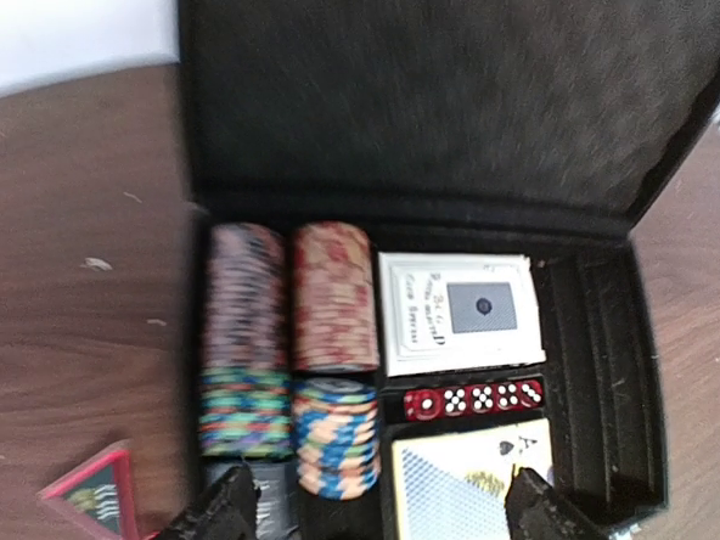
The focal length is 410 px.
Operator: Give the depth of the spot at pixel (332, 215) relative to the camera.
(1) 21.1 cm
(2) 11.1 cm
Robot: (1)
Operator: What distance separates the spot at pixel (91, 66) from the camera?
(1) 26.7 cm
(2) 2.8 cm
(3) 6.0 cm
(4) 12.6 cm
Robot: (1)
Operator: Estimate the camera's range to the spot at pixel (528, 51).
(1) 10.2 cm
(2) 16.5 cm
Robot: (2)
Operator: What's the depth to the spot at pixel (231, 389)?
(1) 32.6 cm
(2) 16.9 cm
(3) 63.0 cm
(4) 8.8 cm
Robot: (2)
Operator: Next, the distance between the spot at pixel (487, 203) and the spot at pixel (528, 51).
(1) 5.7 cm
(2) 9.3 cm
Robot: (2)
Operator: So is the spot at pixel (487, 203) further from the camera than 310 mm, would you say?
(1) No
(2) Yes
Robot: (1)
